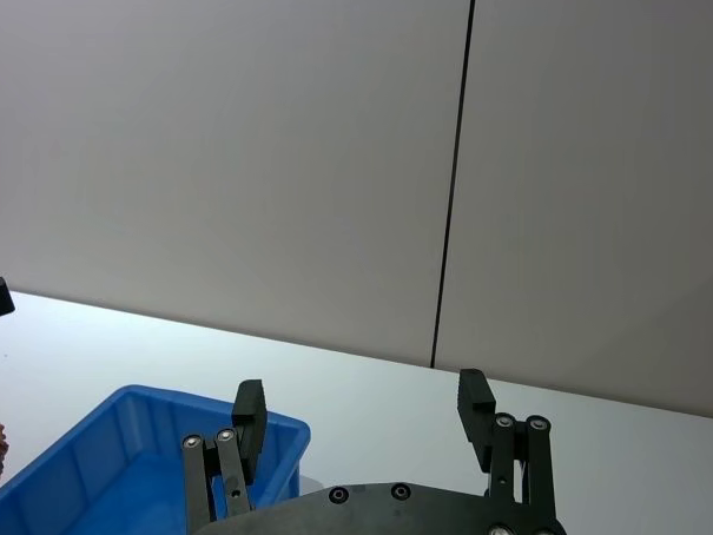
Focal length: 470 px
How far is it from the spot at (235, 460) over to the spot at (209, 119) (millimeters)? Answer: I'd say 497 millimeters.
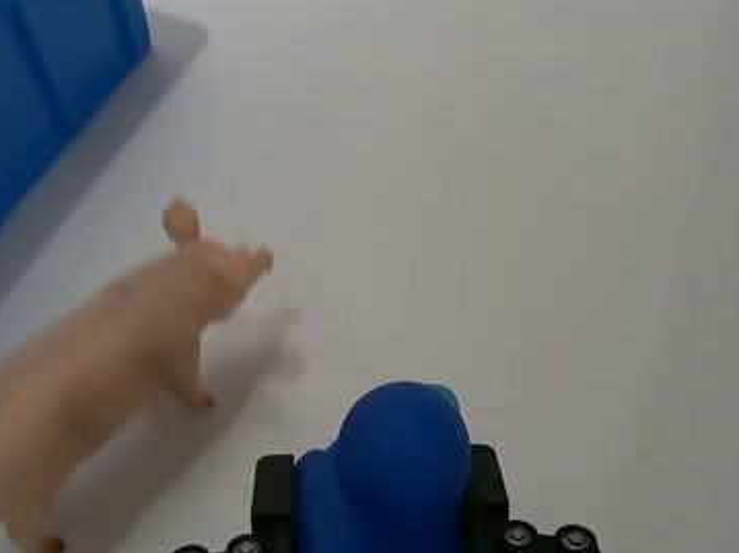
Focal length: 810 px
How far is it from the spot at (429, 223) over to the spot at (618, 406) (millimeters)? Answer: I'd say 84 millimeters.
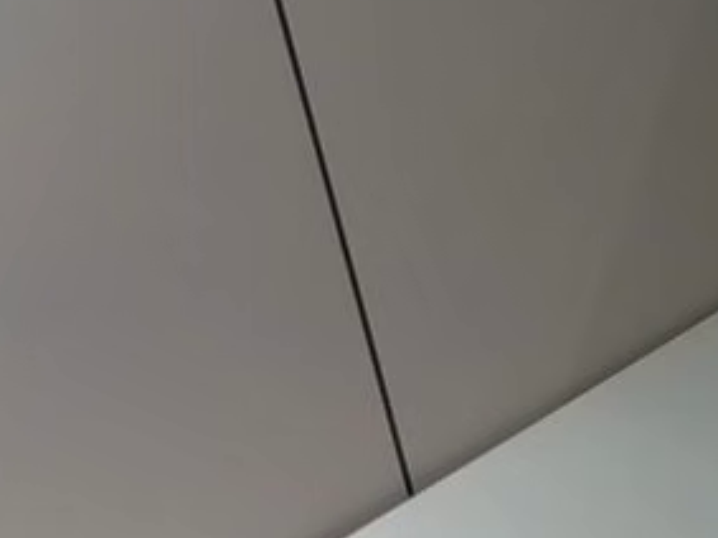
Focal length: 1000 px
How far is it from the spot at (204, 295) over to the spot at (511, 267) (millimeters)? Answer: I'd say 213 millimeters.
